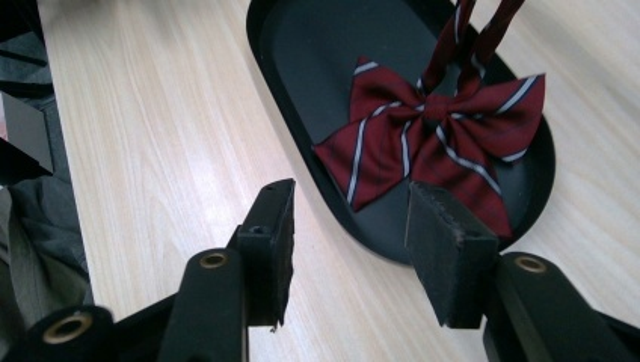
I'd like the distance from the camera to point (73, 64). Answer: About 343 mm.
Between point (234, 278) and point (260, 144), how far is it? Answer: About 221 mm.
what depth is point (246, 251) at Answer: About 72 mm.
Tell me the distance from the camera to point (234, 278). Answer: About 63 mm.
What is the distance between the camera and point (580, 269)? Answer: About 209 mm.
Is point (15, 217) in excess of 690 mm from the lens? (yes/no) Answer: No.
what's the gap in depth from point (260, 144) to point (159, 24) Answer: About 64 mm.
How much is the distance from point (159, 24) to point (73, 64)? Answer: About 100 mm.
